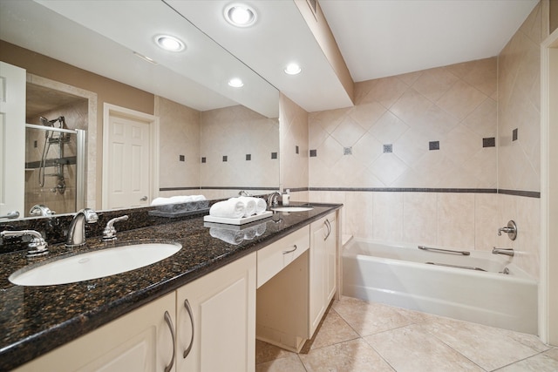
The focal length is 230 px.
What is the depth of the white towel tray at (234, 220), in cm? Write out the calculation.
Edge pixels: (203, 221), (272, 215)
Actual size ≈ 38.5 cm
Size in pixels = sqrt((272 - 203)^2 + (221 - 215)^2) = 69 px
Distance from the camera = focal length * actual size / size in pixels = 230 * 38.5 / 69 = 128.3 cm
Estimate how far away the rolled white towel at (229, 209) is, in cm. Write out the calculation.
Edge pixels: (209, 209), (245, 209)
Actual size ≈ 19.7 cm
Size in pixels = 245 - 209 = 36 px
Distance from the camera = focal length * actual size / size in pixels = 230 * 19.7 / 36 = 125.9 cm
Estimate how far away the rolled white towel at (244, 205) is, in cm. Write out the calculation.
Edge pixels: (229, 201), (255, 201)
Actual size ≈ 15.4 cm
Size in pixels = 255 - 229 = 26 px
Distance from the camera = focal length * actual size / size in pixels = 230 * 15.4 / 26 = 136.2 cm
